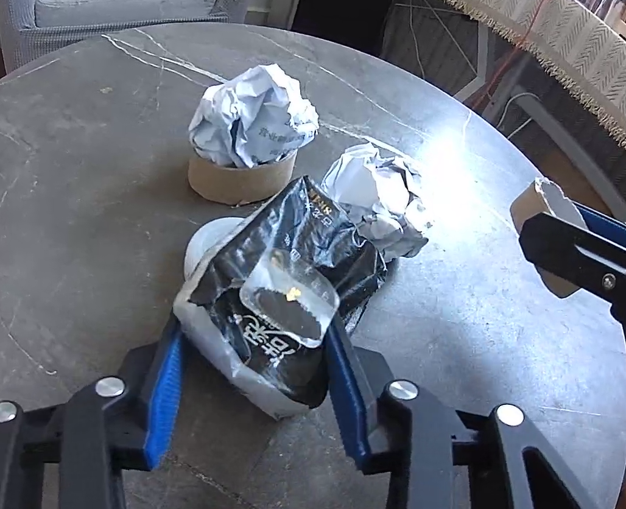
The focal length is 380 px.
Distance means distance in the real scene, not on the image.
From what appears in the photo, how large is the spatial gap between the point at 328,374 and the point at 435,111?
27.1 centimetres

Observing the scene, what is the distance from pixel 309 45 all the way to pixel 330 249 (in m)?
0.261

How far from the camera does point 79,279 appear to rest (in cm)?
12.0

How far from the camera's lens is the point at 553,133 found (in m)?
0.886

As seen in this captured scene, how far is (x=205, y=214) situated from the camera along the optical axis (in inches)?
6.21

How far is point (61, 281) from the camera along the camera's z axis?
0.382 feet

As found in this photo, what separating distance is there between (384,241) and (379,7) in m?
1.617

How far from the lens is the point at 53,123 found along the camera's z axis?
158 mm

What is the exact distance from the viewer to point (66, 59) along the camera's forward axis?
0.632 ft

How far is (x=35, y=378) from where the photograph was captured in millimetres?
94

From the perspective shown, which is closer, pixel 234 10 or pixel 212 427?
pixel 212 427

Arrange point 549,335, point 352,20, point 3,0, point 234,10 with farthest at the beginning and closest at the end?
1. point 352,20
2. point 234,10
3. point 3,0
4. point 549,335

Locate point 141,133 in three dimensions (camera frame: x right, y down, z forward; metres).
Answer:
(-0.088, -0.063, 0.173)

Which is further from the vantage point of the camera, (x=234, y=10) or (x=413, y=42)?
(x=413, y=42)

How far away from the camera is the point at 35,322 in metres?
0.104

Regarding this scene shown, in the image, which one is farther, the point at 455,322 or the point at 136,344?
the point at 455,322

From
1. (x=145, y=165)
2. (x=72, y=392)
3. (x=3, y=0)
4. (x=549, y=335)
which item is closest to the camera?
(x=72, y=392)

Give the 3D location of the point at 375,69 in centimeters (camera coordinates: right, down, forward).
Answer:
(6.3, -16.8, 31.3)

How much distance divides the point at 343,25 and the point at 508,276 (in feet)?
4.964

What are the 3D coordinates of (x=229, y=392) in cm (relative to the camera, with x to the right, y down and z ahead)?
(-2.7, 4.7, 11.8)

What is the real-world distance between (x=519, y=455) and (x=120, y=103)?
0.234 metres

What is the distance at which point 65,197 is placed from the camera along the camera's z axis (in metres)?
0.137

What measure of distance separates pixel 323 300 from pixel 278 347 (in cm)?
2.0
